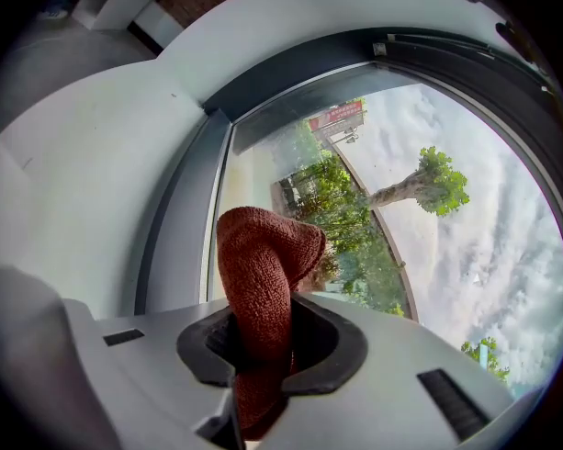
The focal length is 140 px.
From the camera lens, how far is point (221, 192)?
0.275 m

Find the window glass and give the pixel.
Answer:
[424, 248]

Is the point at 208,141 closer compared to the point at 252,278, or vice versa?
the point at 252,278

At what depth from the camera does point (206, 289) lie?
0.562 feet

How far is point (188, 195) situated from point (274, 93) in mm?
443

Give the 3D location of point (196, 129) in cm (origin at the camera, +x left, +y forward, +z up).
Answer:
(24.6, 31.8, 28.0)

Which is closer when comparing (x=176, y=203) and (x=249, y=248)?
(x=249, y=248)

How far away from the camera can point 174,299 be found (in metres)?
0.127

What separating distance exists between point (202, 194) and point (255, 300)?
0.729 feet

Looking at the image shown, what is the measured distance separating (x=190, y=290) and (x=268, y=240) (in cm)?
14.7

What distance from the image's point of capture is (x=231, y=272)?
74 mm

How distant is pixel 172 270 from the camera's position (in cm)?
13.9

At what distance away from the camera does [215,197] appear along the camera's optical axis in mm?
254

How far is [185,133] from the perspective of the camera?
0.278 metres

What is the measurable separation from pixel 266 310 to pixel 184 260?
0.483 ft

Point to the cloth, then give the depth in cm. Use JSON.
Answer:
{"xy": [259, 267], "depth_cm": 7.6}

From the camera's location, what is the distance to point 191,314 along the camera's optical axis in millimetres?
63

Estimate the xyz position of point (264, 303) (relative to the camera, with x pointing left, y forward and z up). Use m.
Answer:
(0.009, 0.072, -0.044)

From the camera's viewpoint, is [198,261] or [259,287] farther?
[198,261]
